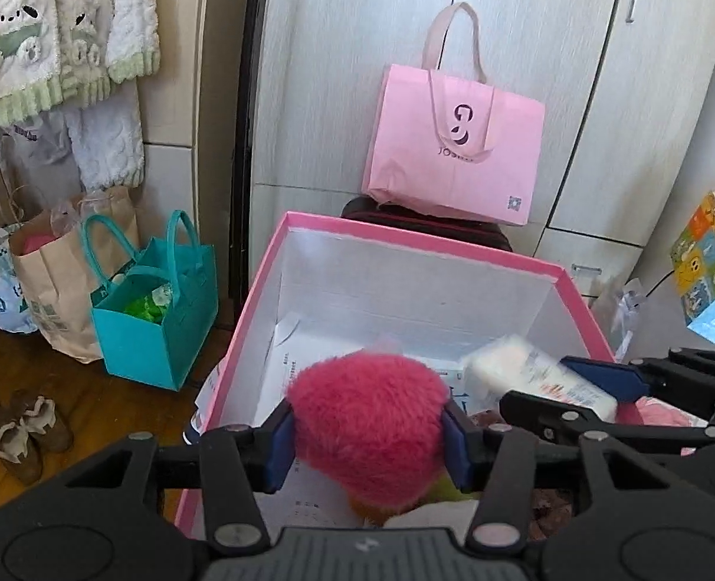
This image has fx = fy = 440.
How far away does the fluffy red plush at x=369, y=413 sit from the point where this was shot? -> 5.0 in
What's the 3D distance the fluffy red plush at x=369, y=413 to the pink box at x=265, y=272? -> 5.4 in
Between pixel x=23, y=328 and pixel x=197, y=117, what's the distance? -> 27.2 in
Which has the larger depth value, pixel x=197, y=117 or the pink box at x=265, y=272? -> pixel x=197, y=117
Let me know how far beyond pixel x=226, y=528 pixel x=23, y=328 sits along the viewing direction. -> 32.3 in
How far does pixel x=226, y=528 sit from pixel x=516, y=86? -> 37.3 in
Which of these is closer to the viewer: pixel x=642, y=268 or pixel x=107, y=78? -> pixel x=107, y=78
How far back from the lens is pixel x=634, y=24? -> 27.3 in
